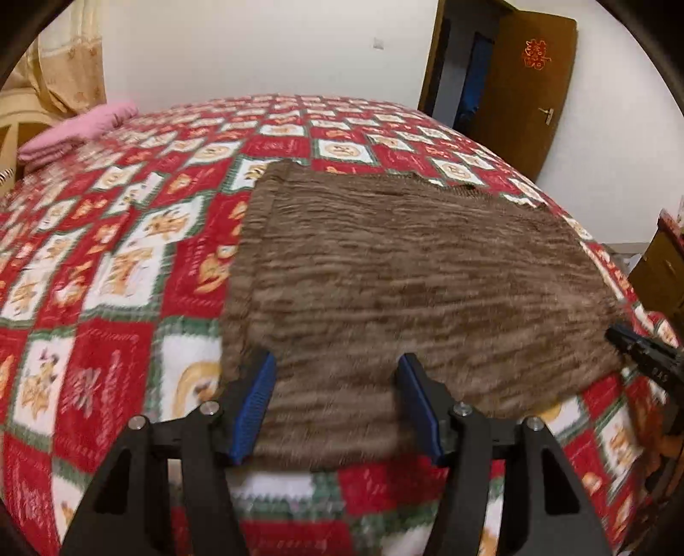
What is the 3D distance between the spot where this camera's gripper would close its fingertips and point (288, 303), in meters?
0.037

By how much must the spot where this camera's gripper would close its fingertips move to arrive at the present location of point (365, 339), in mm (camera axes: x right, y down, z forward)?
(17, -10, 3)

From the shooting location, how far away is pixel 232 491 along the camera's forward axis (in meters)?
0.076

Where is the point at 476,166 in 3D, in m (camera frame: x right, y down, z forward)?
(0.277, -0.243, 0.412)

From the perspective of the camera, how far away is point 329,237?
0.575 ft

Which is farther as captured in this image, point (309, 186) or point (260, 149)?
point (260, 149)

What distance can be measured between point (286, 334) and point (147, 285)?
10.9cm

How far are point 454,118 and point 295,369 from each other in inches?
181.03

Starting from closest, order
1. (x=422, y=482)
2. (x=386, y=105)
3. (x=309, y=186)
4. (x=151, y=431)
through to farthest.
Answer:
(x=151, y=431)
(x=422, y=482)
(x=309, y=186)
(x=386, y=105)

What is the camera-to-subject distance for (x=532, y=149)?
4.828 feet

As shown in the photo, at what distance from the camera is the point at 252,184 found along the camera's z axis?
0.243 meters

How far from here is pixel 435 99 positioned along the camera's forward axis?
2.921 m

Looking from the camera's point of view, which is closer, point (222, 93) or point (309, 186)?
point (309, 186)

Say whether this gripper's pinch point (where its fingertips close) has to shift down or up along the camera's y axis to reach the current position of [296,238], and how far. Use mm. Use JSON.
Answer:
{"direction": "up", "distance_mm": 70}

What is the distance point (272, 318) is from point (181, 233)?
0.124 metres

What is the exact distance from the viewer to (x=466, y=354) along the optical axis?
134 millimetres

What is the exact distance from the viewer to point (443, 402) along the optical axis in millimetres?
80

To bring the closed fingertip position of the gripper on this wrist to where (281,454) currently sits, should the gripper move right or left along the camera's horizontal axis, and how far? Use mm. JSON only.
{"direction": "left", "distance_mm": 21}

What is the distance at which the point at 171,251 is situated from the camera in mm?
170

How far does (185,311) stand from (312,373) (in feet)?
0.269

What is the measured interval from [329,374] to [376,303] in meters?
0.048

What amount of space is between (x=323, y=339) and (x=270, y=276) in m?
0.047

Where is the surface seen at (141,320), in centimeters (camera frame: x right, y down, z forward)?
(-11.8, 1.7, 12.8)

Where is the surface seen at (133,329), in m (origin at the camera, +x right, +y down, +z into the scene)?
(-0.121, 0.023, 0.123)

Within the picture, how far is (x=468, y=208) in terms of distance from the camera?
24.4 cm

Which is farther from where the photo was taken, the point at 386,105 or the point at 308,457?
the point at 386,105

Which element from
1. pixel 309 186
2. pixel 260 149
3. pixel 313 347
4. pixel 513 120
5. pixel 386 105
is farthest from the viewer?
pixel 513 120
